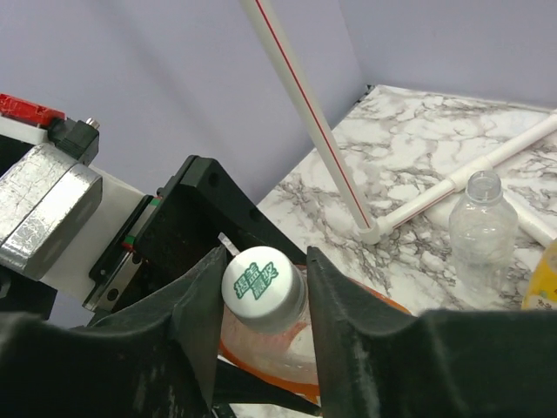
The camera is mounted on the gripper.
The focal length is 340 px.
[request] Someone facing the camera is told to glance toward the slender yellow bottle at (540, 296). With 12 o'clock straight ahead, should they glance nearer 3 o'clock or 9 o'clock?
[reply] 9 o'clock
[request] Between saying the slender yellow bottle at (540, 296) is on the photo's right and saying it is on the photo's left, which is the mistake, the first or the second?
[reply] the second
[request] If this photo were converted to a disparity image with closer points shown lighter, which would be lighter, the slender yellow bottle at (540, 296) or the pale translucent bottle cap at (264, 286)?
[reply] the pale translucent bottle cap
